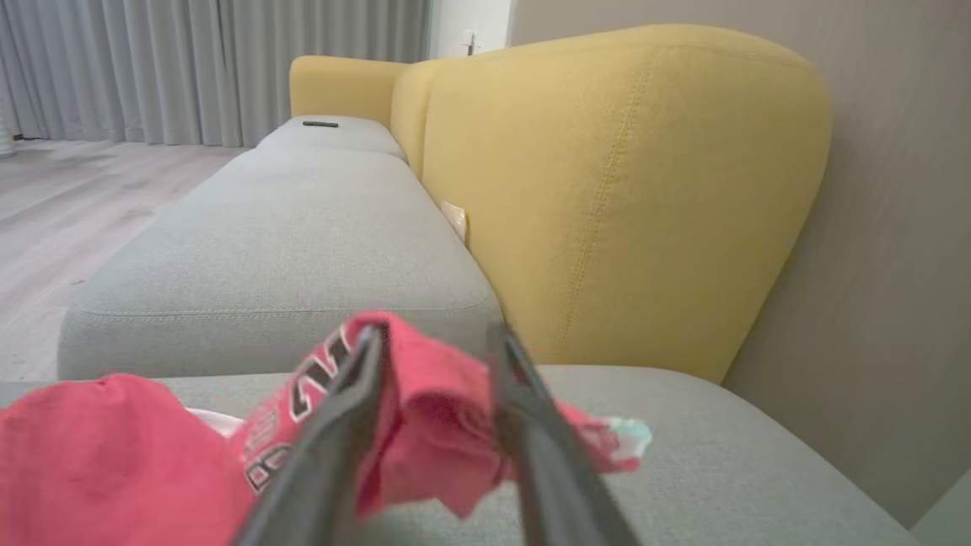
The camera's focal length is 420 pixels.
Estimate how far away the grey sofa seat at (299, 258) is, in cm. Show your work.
Real span ~ 51.2 cm
Opposite edges: (102, 269), (465, 250)
Span in pixels = sqrt((465 - 102)**2 + (269 - 250)**2) = 363 px
Depth = focal length * real span / span in pixels = 420 * 51.2 / 363 = 59.2 cm
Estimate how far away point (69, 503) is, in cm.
16.5
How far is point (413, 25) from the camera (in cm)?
317.9
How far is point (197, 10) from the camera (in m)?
2.89
